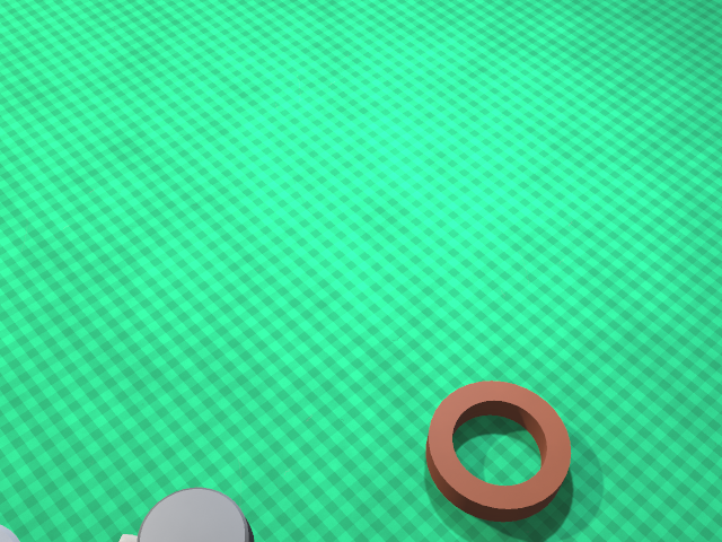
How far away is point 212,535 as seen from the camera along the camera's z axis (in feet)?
1.773

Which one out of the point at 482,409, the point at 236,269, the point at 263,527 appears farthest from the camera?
the point at 236,269

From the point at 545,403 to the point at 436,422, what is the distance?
9.4 cm

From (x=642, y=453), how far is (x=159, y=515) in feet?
1.346

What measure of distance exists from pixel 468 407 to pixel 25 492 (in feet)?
1.174

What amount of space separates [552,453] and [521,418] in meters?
0.045

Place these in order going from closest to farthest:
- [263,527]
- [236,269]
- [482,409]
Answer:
[263,527]
[482,409]
[236,269]

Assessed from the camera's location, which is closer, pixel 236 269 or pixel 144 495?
pixel 144 495

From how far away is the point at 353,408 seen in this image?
0.768 m

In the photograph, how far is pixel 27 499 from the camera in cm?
70.5

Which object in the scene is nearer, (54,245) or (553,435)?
(553,435)

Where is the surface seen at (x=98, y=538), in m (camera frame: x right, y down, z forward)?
(-0.199, 0.202, 0.689)

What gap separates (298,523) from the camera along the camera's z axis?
0.702m

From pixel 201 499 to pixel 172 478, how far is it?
177 mm

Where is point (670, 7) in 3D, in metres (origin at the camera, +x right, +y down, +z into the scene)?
(0.393, -0.334, 1.151)

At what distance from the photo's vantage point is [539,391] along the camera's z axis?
30.96 inches

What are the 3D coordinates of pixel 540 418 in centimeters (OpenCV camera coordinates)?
(14.7, 12.0, 74.2)

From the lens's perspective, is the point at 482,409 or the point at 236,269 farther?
the point at 236,269

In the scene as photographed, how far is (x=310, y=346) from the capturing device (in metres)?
0.806

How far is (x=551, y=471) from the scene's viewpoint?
28.05 inches

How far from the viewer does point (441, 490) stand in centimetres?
72.1

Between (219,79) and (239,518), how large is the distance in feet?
1.999

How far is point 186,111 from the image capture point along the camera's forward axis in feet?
3.254
